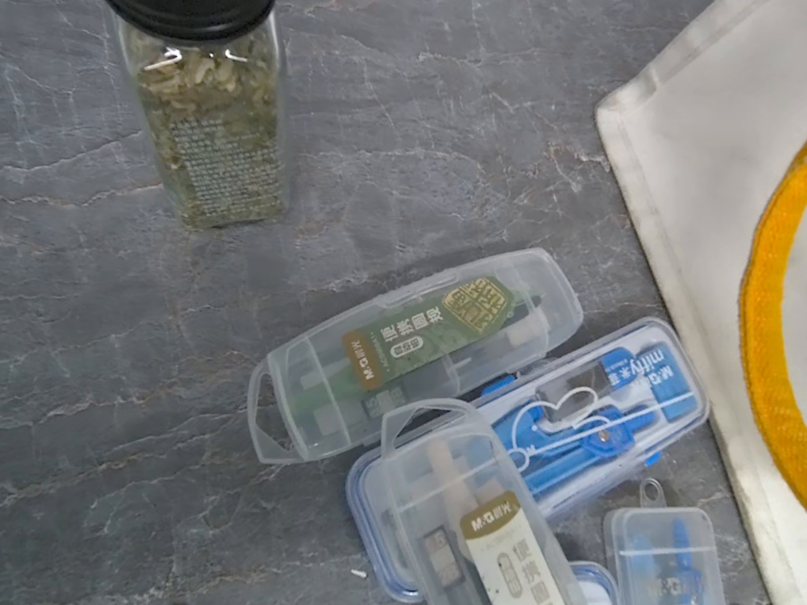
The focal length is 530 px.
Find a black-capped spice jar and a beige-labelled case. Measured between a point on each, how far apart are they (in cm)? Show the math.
Black-capped spice jar: pixel (204, 114), depth ~ 15.3 cm
Beige-labelled case: pixel (518, 583), depth ~ 16.9 cm
Difference in the image plane ~ 16.2 cm
Depth difference = 16.9 - 15.3 = 1.6 cm
Straight-line distance = sqrt(difference in the image plane**2 + depth difference**2) = sqrt(16.2**2 + 1.6**2) = 16.3 cm
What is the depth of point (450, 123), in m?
0.265
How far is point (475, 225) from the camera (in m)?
0.250
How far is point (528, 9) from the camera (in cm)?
30.6
